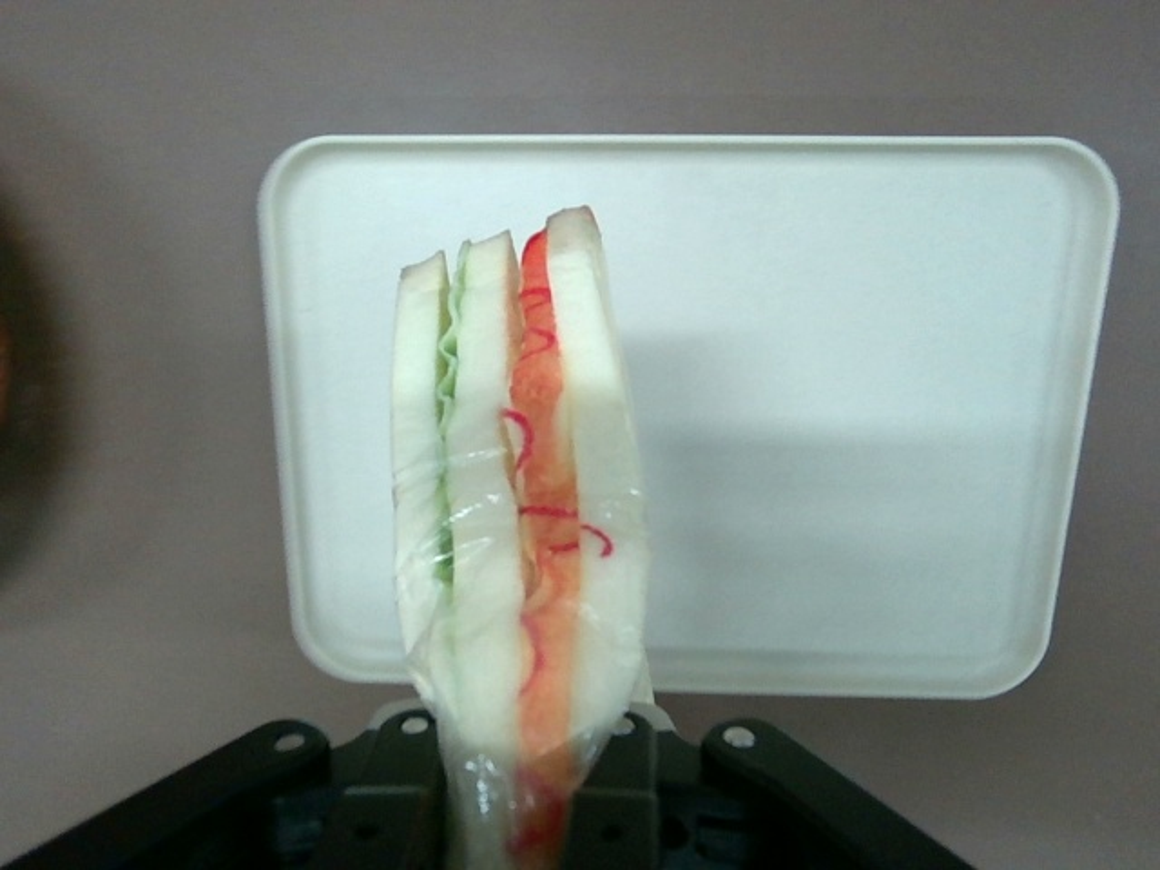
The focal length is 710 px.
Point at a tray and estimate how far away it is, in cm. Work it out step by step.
Position in the image: (860, 318)
Edges: (686, 690), (689, 139)
Size in the image = √((689 - 686)² + (690 - 139)²) = 551 px
Actual size ≈ 27.0 cm
Distance = focal length × actual size / size in the image = 710 × 27.0 / 551 = 34.8 cm
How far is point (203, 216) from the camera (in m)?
0.330
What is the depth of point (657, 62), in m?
0.307
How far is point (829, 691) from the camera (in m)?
0.365
